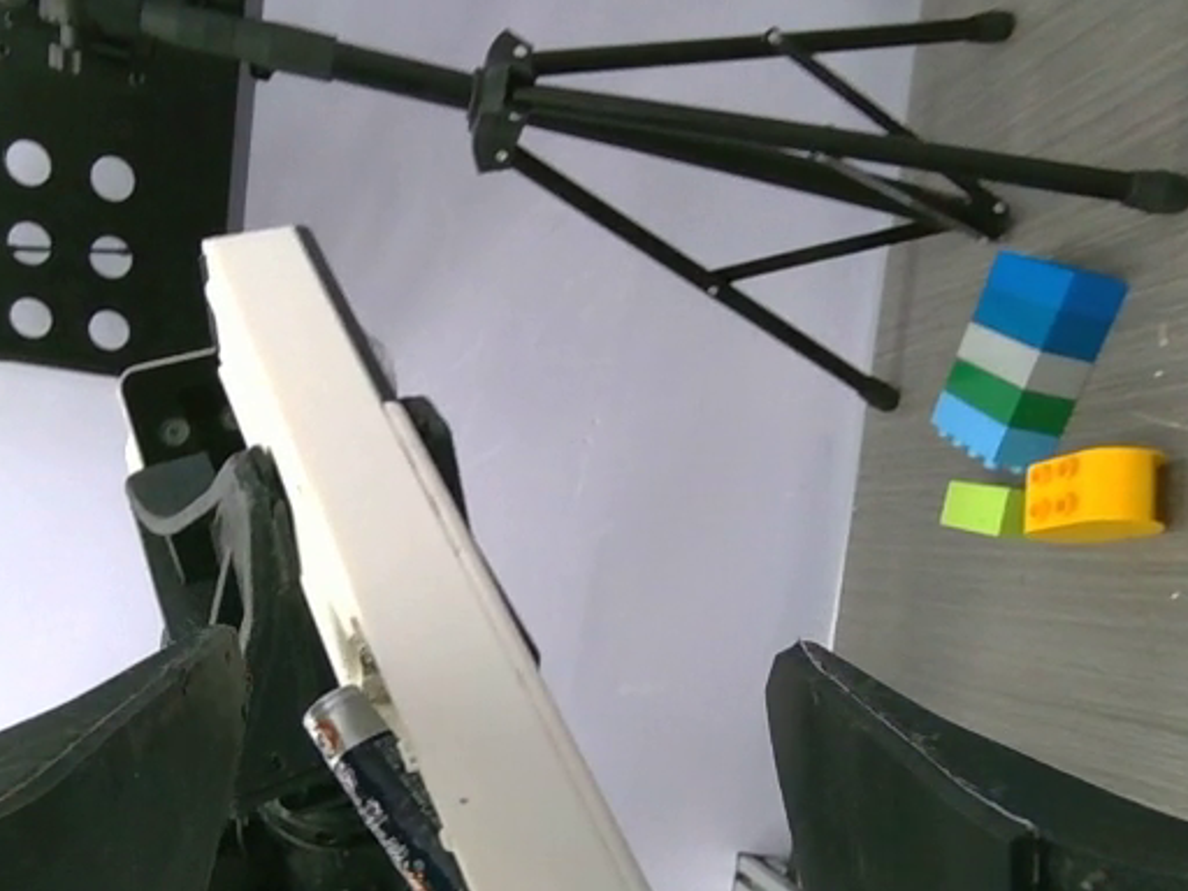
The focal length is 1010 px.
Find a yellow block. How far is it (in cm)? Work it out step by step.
Pixel: (1089, 488)
Edge pixels: (1094, 448), (1094, 541)
Apparent size = 541 − 448 = 93 px
Actual size ≈ 4.2 cm
Depth = focal length × actual size / apparent size = 1010 × 4.2 / 93 = 45.6 cm
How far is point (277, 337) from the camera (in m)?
0.176
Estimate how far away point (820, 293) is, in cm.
76.1
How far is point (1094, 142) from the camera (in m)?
0.506
